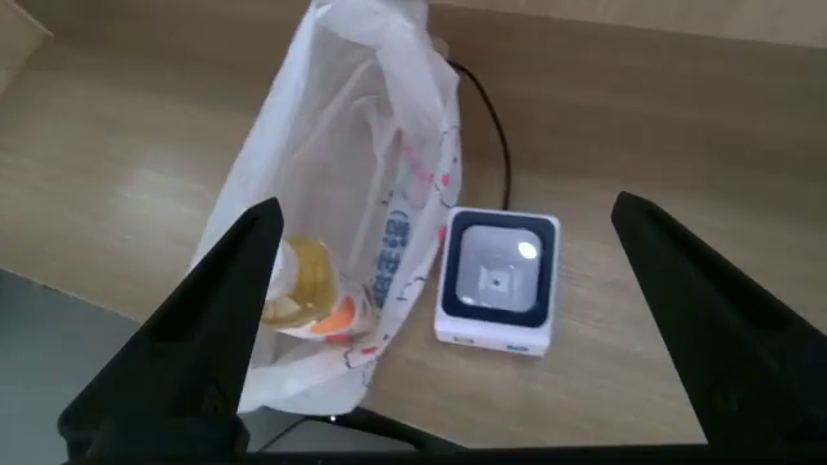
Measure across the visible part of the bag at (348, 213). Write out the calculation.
Real size ≈ 18.2 cm
Opposite edges: (233, 163), (435, 252)
Size in the image = sqrt((435 - 233)^2 + (252 - 163)^2) = 221 px
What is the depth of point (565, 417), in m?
0.354
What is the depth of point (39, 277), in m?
0.489
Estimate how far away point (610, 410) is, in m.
0.351
